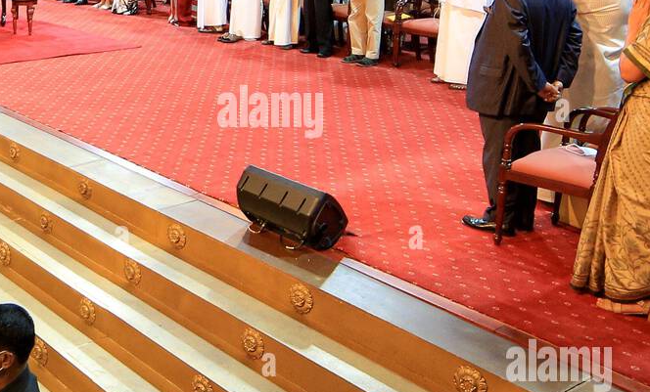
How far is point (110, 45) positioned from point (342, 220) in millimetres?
5350

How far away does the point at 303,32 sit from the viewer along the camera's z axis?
29.6 feet

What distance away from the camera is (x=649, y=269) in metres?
3.40

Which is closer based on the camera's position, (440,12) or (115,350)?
(115,350)

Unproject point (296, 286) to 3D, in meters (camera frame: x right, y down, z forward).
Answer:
(-0.11, 0.35, 3.72)

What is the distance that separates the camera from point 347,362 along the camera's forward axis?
3.45m

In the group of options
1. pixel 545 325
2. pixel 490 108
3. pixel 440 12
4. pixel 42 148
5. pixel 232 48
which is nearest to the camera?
pixel 545 325

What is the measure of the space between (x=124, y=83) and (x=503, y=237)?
3788mm

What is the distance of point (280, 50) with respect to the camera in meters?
8.77

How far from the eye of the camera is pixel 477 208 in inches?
182

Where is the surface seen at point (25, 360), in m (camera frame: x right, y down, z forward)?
(-0.79, 0.43, 2.54)

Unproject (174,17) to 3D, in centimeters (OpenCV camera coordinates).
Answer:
(-161, -192, 1027)

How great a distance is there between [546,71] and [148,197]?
1.90 m

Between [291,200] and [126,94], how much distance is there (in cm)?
322

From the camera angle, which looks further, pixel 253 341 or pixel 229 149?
pixel 229 149

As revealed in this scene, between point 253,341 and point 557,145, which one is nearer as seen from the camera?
point 253,341

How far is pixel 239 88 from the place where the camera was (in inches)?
275

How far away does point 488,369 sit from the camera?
3084 millimetres

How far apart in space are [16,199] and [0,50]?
3.74 meters

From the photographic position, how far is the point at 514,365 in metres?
3.10

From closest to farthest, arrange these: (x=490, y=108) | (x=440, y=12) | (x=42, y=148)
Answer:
1. (x=490, y=108)
2. (x=42, y=148)
3. (x=440, y=12)

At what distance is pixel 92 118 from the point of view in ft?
20.0

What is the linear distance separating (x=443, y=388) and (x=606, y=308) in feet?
2.37
